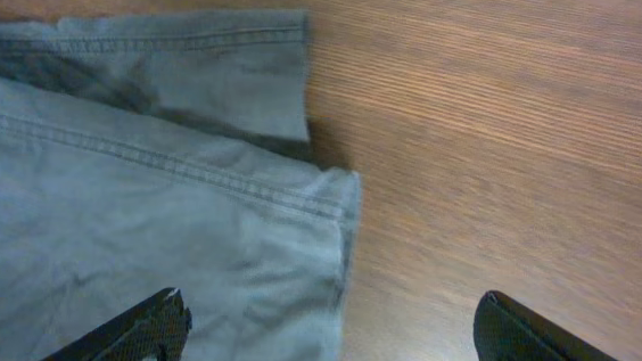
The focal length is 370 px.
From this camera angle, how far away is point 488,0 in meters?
0.220

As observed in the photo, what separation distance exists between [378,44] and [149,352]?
0.667 ft

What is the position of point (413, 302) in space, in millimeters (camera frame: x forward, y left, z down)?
(216, -54, 71)

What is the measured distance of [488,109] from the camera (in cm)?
21.6

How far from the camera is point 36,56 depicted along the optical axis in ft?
0.833

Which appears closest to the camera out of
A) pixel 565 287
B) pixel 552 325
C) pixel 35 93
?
pixel 552 325

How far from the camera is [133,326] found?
73 millimetres

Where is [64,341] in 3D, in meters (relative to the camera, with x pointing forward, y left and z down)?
(0.240, 0.164, 0.102)

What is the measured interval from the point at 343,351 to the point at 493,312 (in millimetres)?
154

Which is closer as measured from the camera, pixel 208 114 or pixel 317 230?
pixel 317 230

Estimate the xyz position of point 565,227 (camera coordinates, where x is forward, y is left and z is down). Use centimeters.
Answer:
(20.8, -14.0, 2.7)

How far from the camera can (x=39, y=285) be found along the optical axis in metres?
0.246

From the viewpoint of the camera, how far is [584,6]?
8.36 inches

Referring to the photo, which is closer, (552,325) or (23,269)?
(552,325)

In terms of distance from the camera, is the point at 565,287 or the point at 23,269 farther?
the point at 23,269

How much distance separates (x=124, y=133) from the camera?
231 millimetres

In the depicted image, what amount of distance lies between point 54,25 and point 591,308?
0.383m

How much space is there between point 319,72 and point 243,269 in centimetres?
13.0

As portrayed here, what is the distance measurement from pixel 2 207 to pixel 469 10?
326 millimetres

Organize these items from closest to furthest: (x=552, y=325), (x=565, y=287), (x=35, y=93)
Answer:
1. (x=552, y=325)
2. (x=565, y=287)
3. (x=35, y=93)

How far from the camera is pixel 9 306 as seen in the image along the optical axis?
24.7 centimetres

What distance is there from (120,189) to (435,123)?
200 millimetres

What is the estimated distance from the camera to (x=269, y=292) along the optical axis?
224 millimetres
